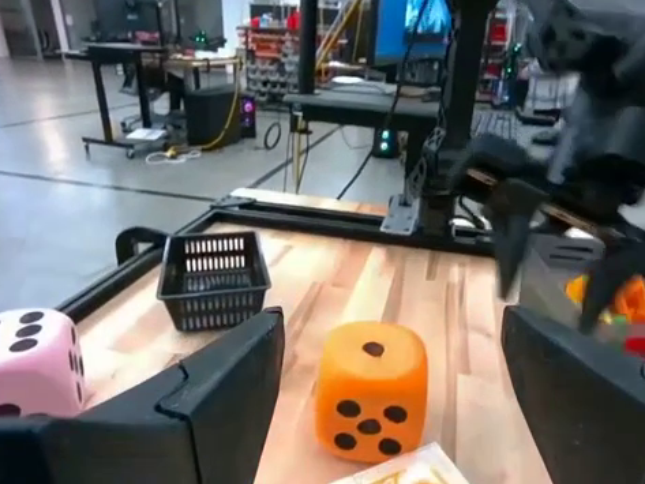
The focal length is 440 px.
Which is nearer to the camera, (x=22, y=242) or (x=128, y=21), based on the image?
(x=22, y=242)

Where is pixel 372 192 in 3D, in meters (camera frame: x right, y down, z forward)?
(0.393, -0.377, 3.381)

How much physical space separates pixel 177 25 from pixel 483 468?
540.4 centimetres

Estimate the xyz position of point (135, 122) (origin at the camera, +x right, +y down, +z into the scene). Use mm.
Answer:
(-2001, -1295, 4925)

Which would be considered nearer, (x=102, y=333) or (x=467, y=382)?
(x=467, y=382)

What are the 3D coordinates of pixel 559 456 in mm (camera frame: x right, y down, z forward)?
(45, 41, 79)

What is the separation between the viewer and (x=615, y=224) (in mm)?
302

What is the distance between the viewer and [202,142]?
15.292 ft

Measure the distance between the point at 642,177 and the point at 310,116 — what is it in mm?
1027

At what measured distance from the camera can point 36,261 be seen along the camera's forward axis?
2440 mm

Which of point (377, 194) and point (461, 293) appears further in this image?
point (377, 194)

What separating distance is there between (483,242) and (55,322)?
55.0 centimetres

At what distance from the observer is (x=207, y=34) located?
17.748 feet

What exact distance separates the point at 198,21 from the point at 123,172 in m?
2.503

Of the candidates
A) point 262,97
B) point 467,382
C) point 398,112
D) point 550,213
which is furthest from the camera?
point 262,97

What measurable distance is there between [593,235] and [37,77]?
25.835 feet

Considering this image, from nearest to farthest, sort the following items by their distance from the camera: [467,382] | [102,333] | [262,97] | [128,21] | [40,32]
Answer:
[467,382], [102,333], [128,21], [262,97], [40,32]

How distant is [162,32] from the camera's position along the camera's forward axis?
4189 mm

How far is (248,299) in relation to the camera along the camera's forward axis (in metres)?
0.472

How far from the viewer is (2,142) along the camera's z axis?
180.10 inches

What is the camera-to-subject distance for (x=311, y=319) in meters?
0.508

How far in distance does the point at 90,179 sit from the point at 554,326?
4.084 m

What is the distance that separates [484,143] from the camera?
0.295 metres
